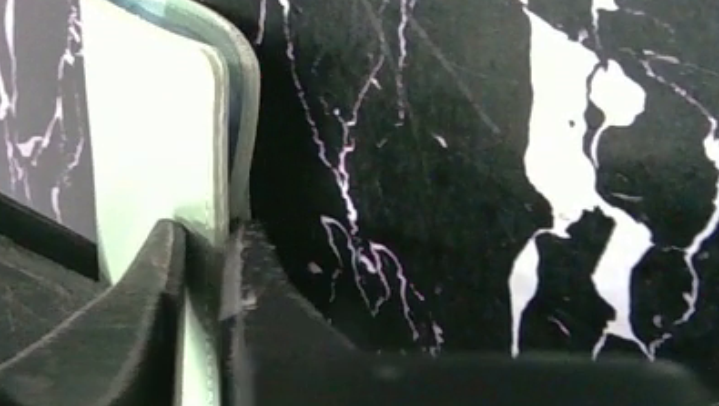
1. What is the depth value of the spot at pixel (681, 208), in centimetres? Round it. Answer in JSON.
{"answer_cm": 11}
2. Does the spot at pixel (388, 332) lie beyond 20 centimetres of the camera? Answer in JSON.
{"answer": false}
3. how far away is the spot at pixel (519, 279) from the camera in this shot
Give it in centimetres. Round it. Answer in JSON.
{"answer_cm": 13}
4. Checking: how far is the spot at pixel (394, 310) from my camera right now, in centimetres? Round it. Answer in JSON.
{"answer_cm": 15}
